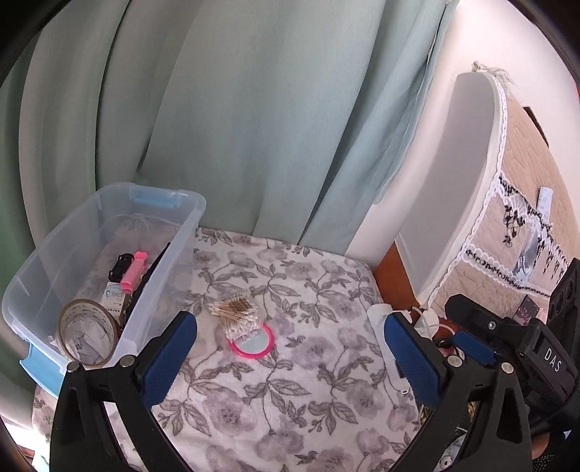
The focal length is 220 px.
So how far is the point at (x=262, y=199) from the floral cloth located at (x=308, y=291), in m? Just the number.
0.206
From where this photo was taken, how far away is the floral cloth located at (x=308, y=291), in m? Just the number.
0.449
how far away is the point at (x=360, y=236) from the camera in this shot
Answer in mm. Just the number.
544
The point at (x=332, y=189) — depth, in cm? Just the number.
41.7
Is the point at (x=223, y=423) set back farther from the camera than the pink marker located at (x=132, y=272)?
No
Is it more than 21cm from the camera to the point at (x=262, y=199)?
Yes
